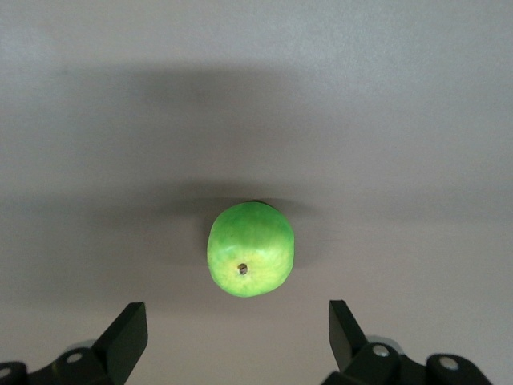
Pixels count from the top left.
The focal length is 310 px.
**Question:** Is the apple @ (250, 249) less than 4 in away from the gripper tips or not?
**Answer:** Yes.

